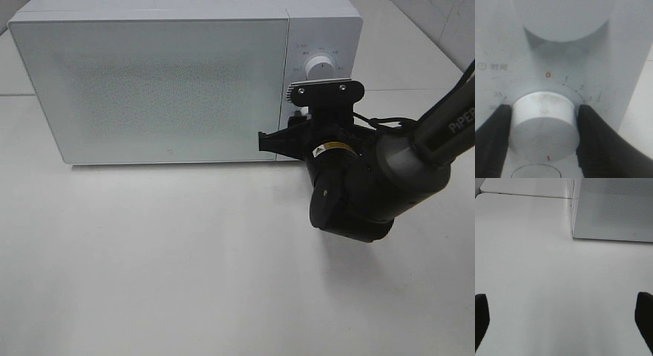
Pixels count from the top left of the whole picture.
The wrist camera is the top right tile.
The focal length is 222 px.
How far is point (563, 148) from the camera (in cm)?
11.5
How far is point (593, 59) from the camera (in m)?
0.108
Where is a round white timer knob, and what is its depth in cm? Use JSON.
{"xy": [543, 124], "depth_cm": 10.6}
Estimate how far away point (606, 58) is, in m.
0.108
